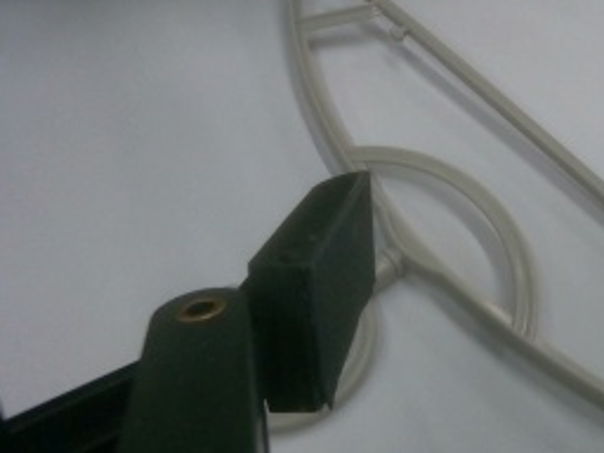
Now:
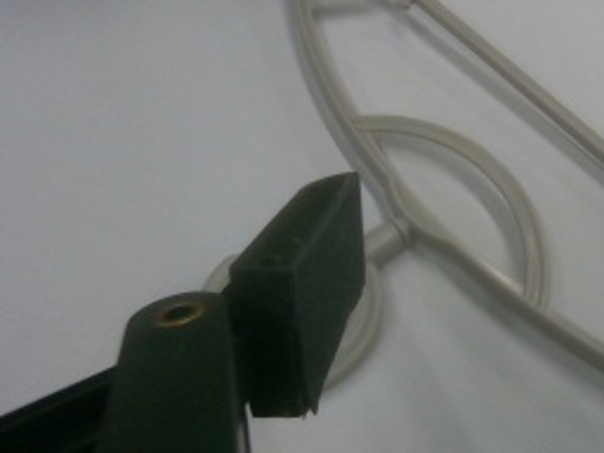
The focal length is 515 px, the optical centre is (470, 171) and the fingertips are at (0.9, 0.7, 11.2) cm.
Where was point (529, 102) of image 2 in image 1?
[518, 132]
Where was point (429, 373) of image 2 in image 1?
[421, 403]
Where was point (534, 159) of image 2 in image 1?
[523, 189]
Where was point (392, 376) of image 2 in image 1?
[385, 406]
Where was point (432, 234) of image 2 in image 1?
[425, 266]
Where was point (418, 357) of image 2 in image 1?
[410, 387]
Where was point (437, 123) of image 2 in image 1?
[429, 154]
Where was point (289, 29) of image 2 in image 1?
[285, 59]
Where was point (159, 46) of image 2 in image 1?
[157, 75]
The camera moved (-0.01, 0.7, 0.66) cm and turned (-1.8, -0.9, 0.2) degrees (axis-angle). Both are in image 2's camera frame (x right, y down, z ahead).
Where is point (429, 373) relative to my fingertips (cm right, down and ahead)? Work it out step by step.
Same point in image 1: (421, 403)
Lens distortion: small, but the point shifts too little to triangulate reliably
Estimated depth ≈ 18.2 cm
Right of the camera = (x - centre x) * depth / focal length = (429 - 470) * 18.2 / 515 = -1.4 cm
Down from the camera = (y - centre y) * depth / focal length = (373 - 171) * 18.2 / 515 = 7.1 cm
Offset = (right, down, depth) - fingertips = (-1.4, 7.1, 18.2) - (0.9, 0.7, 11.2) = (-2.3, 6.4, 7.0) cm
Between the fingers? no
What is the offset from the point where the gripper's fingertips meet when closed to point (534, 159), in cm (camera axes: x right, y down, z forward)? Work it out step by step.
Same point in image 1: (523, 189)
Lens distortion: small
Without the rotation = (523, 189) rotated by (1.8, 0.9, -0.2) degrees = (531, 173)
Disparity in y = 173 - 159 = 14 px
Pixels from centre = 173 - 171 = 2 px
Depth = (focal length * move down - pixels from centre * move ahead) / disparity = (515 * 0.7 - 2 * 0.66) / 14 = (360.5 - 1.32) / 14 = 359.18 / 14 = 25.7 cm
Right of the camera = (x - centre x) * depth / focal length = (534 - 470) * 25.7 / 515 = 3.2 cm
Down from the camera = (y - centre y) * depth / focal length = (159 - 171) * 25.7 / 515 = -0.6 cm
Offset = (right, down, depth) - fingertips = (3.2, -0.6, 25.7) - (0.9, 0.7, 11.2) = (2.3, -1.3, 14.5) cm
Between the fingers? no
